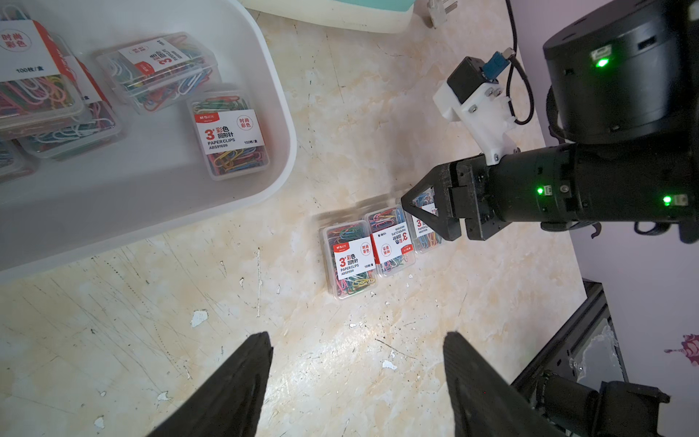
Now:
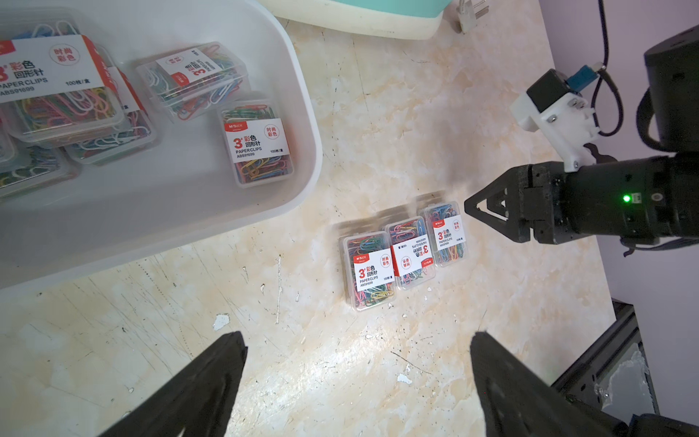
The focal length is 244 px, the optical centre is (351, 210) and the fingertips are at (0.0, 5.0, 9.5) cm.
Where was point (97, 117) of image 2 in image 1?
[53, 106]
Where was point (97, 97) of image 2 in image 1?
[53, 85]
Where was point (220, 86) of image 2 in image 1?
[188, 76]
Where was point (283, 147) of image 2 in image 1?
[257, 138]
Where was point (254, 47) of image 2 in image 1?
[225, 38]
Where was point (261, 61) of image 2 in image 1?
[231, 52]
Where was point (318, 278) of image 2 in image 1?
[299, 269]
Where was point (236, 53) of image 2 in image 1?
[204, 43]
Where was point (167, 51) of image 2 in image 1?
[131, 42]
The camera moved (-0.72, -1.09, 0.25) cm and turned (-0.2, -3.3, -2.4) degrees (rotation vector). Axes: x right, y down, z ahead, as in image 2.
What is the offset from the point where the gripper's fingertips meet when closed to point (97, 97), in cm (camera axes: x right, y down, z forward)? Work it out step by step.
In image 1: (53, 85)
Lens distortion: small
Corrected for the turn = (53, 85) rotated by (0.2, 3.3, 2.4) degrees = (90, 81)
Shift in y = 81 - 97 = -16 px
Pixels from centre = 81 - 210 = -129 px
Depth = (focal length · move down - pixels from centre · move ahead) / shift = (244 · (-1.09) - (-129) · 0.25) / (-16) = (-265.96 - (-32.25)) / (-16) = -233.71 / (-16) = 14.6 cm
Right of the camera ≈ -15.3 cm
Down from the camera ≈ -6.4 cm
Offset = (right, down, depth) - fingertips = (-15.3, -6.4, 14.6) - (0.0, 5.0, 9.5) = (-15.3, -11.4, 5.1) cm
Between the fingers? no
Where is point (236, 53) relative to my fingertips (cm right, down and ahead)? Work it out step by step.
In image 1: (204, 43)
Lens distortion: small, but non-square pixels can throw off triangulation
Depth ≈ 22.2 cm
Right of the camera ≈ -10.5 cm
Down from the camera ≈ -13.4 cm
Offset = (right, down, depth) - fingertips = (-10.5, -13.4, 22.2) - (0.0, 5.0, 9.5) = (-10.5, -18.4, 12.7) cm
Between the fingers? no
